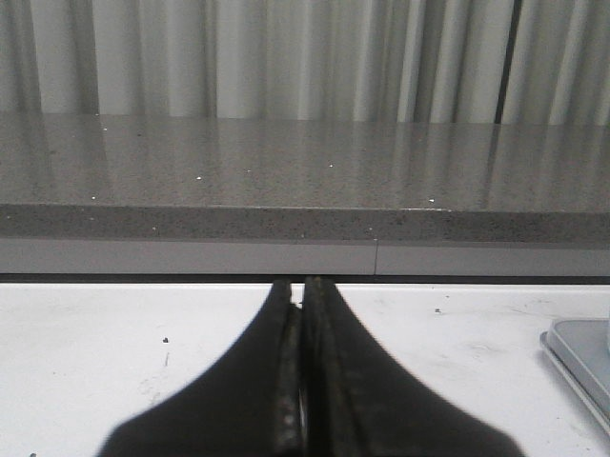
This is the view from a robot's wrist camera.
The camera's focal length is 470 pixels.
Is the distance from the camera to the spot at (416,194) smaller than the distance from the camera to the spot at (497,59)? Write 1 for yes and 0 for no. Answer: 1
Estimate the distance from the camera to the spot at (457,198). Roughly is fine. Answer: 57 centimeters
Give the depth of the spot at (512,279) relative to the camera. Roughly is fine. Answer: 58 centimeters
Let me know the depth of the spot at (367,250). Roughly is fine. Answer: 55 centimeters
Tell me how far into the scene the spot at (334,348) sits, measured from the camera. Roughly is fine. Answer: 8 centimeters
